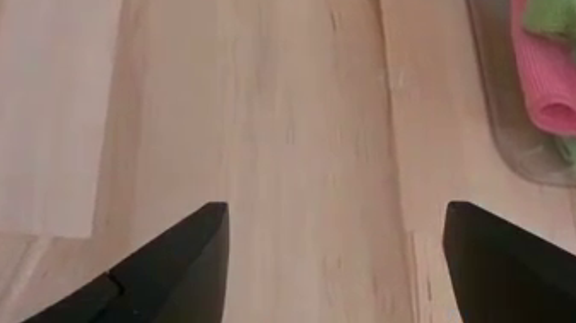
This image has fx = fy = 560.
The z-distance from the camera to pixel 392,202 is 27.1 cm.
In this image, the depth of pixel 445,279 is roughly 26.8 cm.
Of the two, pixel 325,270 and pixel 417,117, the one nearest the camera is pixel 325,270.
